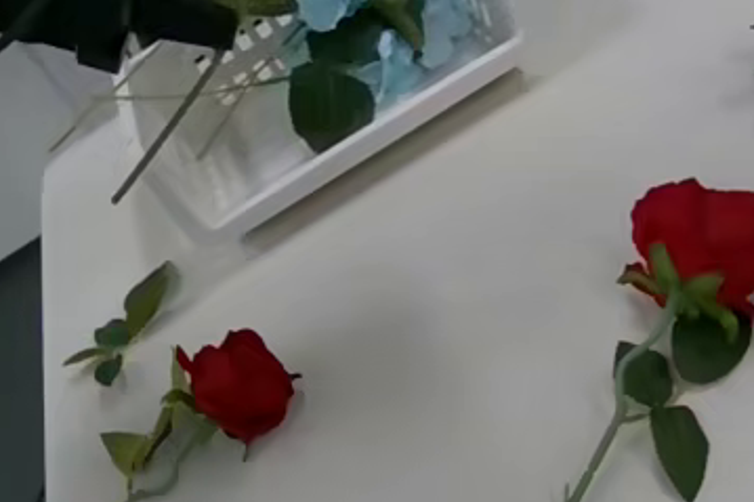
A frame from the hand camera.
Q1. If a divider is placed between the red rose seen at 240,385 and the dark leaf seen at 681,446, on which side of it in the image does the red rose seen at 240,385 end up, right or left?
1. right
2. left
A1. 2

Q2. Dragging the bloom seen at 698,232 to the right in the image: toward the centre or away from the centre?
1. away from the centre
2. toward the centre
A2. 1

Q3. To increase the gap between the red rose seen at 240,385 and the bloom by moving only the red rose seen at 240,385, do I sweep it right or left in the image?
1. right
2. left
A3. 2

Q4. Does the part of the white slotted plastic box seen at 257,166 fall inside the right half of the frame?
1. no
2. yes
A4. 1

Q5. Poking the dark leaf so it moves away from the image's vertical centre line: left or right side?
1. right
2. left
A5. 2

